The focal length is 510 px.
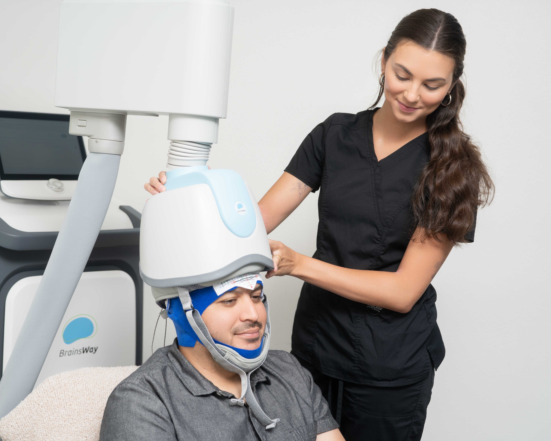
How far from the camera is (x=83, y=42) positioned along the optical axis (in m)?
1.06

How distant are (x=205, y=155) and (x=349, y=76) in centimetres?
137

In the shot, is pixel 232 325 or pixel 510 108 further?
pixel 510 108

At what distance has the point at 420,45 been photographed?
1299mm

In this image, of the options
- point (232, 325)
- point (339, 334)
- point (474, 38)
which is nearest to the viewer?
point (232, 325)

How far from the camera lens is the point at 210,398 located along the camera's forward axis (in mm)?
1184

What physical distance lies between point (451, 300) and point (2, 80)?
2.17 meters

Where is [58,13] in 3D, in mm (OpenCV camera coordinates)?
(-930, -888, 2207)

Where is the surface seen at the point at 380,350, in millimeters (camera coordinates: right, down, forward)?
(299, 368, 1461)

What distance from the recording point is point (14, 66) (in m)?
2.10

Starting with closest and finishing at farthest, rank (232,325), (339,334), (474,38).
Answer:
(232,325), (339,334), (474,38)

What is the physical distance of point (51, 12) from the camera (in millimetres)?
2145

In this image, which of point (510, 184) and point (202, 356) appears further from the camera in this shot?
point (510, 184)

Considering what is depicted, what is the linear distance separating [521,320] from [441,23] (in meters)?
1.66

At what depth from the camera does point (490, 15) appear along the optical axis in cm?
222

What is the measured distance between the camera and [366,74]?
2.29 meters

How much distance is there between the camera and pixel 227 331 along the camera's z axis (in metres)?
1.16

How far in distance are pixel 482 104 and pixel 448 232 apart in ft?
3.79

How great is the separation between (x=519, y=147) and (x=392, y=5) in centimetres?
85

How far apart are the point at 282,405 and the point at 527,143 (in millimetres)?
1699

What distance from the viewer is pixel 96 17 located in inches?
41.2

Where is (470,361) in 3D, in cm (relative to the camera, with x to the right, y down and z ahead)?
(94, 68, 249)

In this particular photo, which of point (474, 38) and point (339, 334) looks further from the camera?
point (474, 38)
